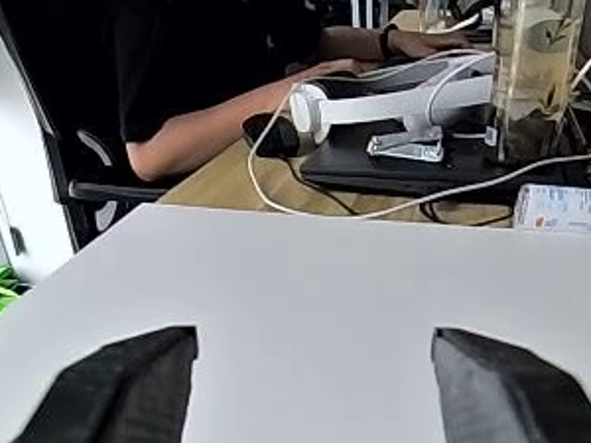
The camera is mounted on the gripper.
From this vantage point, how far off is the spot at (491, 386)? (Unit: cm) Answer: 6.9 centimetres
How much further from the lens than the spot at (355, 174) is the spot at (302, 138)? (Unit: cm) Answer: 12.7 centimetres
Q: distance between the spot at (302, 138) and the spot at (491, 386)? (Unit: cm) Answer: 69.0 centimetres
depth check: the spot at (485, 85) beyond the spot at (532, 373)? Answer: yep
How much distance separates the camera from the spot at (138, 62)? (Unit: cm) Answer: 103.6 centimetres
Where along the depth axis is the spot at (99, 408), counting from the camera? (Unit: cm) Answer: 6.6 centimetres
